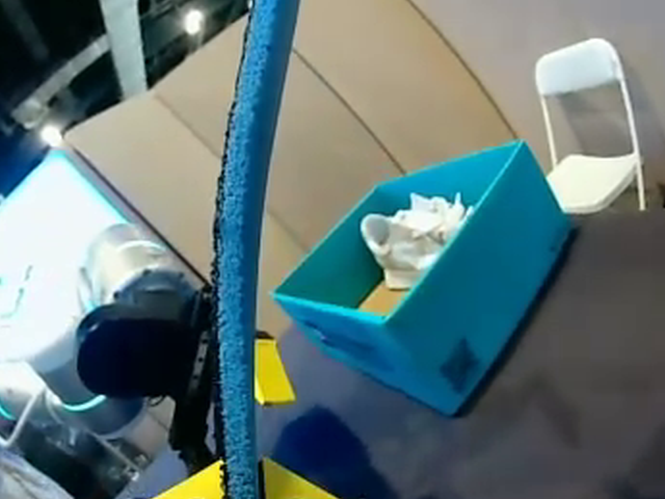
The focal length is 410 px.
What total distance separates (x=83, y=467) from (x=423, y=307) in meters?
2.183

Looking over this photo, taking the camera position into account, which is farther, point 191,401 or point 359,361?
point 359,361

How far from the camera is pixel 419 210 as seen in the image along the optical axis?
0.607 meters

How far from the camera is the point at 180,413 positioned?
0.271 meters

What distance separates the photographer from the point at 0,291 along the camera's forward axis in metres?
1.343

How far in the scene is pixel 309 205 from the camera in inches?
94.28

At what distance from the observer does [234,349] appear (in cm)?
7.3

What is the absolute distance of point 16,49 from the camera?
3445 millimetres

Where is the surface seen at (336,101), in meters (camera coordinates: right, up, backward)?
(0.054, 0.917, -2.405)

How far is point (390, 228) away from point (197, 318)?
15.47 inches

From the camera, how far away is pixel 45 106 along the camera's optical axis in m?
4.455

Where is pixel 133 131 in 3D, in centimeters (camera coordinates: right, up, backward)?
(-99.7, 65.2, -188.7)

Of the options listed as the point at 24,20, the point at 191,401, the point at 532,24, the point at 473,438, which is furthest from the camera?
the point at 24,20

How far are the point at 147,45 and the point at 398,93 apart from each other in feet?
14.898

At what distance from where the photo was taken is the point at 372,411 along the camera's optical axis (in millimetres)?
482

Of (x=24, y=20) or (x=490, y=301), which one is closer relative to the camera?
(x=490, y=301)

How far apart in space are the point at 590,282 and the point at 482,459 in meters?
0.231

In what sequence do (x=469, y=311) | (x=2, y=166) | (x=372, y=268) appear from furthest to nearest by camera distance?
1. (x=2, y=166)
2. (x=372, y=268)
3. (x=469, y=311)

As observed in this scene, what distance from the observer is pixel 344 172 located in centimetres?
244.9

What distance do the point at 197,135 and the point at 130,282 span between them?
2.047 meters

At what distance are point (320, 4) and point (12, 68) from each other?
13.712 ft

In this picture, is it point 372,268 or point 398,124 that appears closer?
point 372,268

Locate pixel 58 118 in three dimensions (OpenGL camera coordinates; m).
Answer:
(-3.718, 2.051, -4.624)
